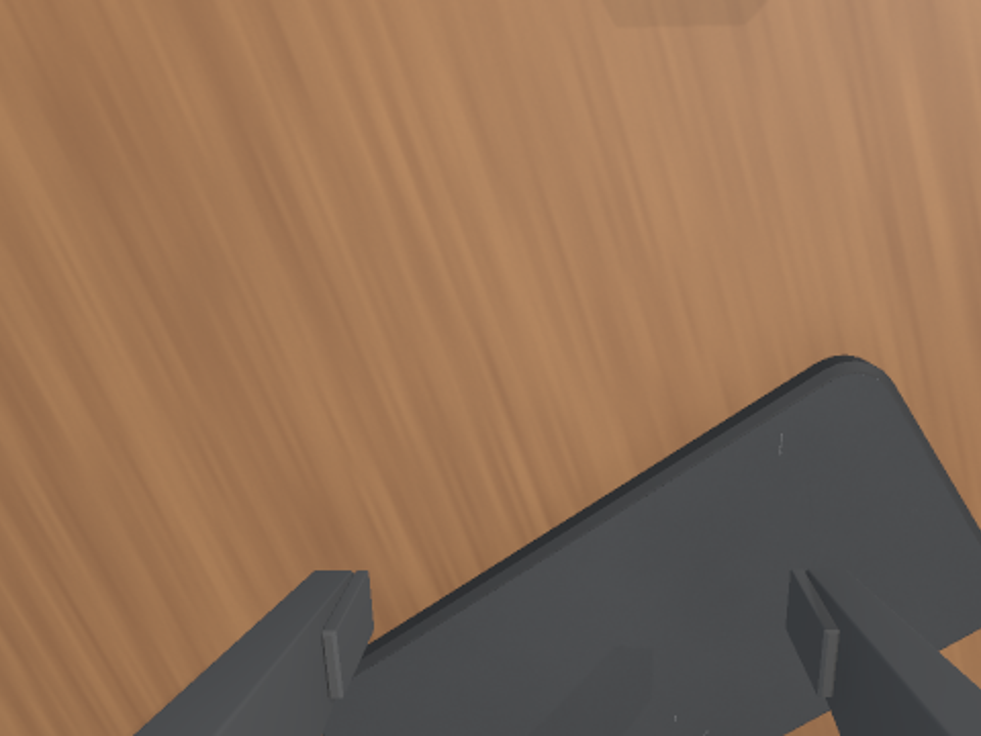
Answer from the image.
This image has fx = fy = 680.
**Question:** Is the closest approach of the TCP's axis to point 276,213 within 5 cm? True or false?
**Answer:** false

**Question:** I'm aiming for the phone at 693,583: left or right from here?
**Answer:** right

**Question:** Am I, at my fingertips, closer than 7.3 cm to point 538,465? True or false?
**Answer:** true

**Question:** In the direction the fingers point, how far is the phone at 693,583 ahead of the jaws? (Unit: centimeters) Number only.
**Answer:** 2.4

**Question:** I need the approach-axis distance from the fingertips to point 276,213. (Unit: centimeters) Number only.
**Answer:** 3.2

